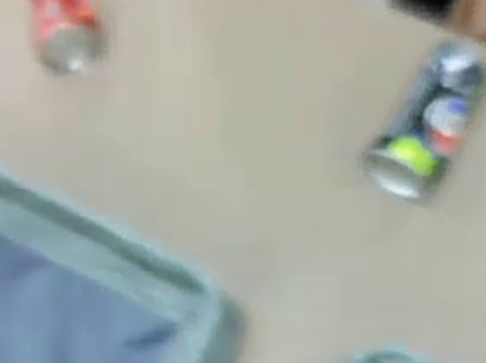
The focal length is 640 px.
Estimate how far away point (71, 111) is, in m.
0.508
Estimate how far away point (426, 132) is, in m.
0.416
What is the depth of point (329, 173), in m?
0.464
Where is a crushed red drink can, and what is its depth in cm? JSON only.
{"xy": [66, 26], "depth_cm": 48.0}
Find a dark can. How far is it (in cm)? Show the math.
Pixel: (412, 152)
Endpoints: (405, 104), (462, 141)
Span in the image = √((462 - 405)² + (141 - 104)²) = 68 px
True span ≈ 4.7 cm
Distance = focal length · true span / span in the image = 640 · 4.7 / 68 = 44.2 cm
